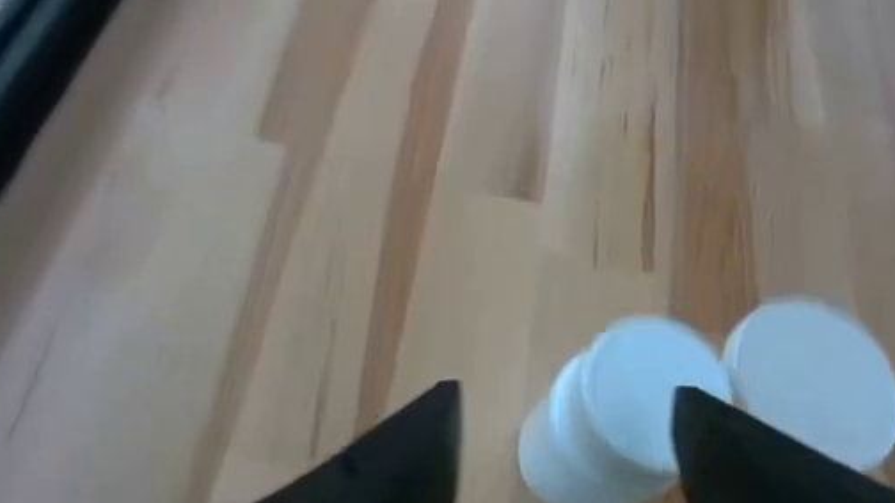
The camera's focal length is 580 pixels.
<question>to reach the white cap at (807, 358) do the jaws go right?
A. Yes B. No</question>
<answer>A</answer>
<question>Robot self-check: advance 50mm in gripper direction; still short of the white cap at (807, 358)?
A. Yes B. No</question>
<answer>B</answer>
